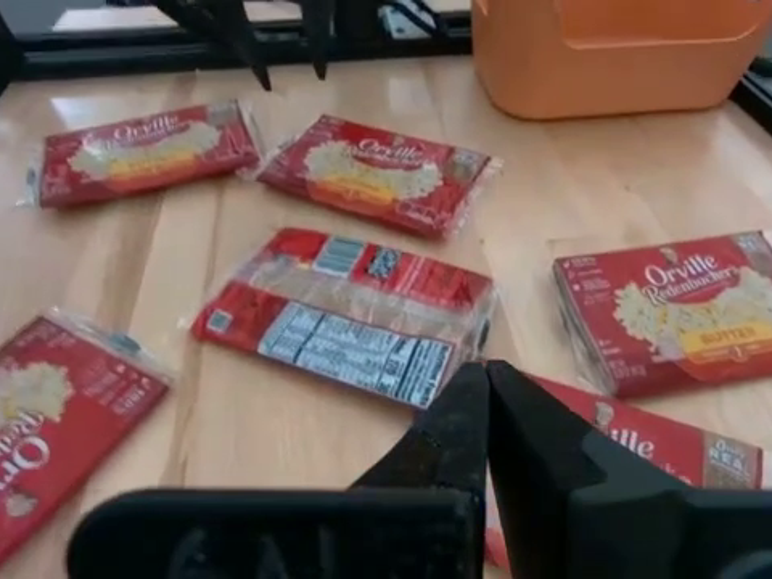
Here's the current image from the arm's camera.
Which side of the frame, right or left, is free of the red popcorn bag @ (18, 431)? Right
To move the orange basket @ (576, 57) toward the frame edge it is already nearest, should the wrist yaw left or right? Left
